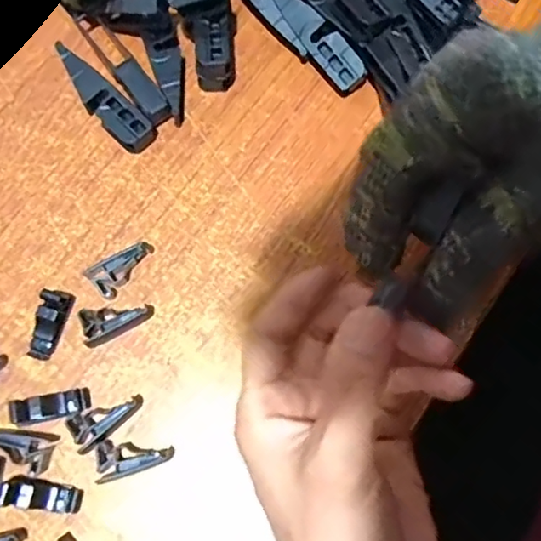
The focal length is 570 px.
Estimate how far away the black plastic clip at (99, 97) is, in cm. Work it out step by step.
Edge pixels: (55, 43), (153, 141)
Physical size ≈ 6.7 cm
Size in pixels = √((153 − 55)² + (141 − 43)²) = 139 px
Distance = focal length × physical size ÷ size in pixels = 570 × 6.7 ÷ 139 = 27.5 cm
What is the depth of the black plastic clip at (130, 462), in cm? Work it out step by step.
Edge pixels: (96, 454), (174, 455)
Physical size ≈ 3.2 cm
Size in pixels = √((174 − 96)² + (455 − 454)²) = 78 px
Distance = focal length × physical size ÷ size in pixels = 570 × 3.2 ÷ 78 = 23.4 cm
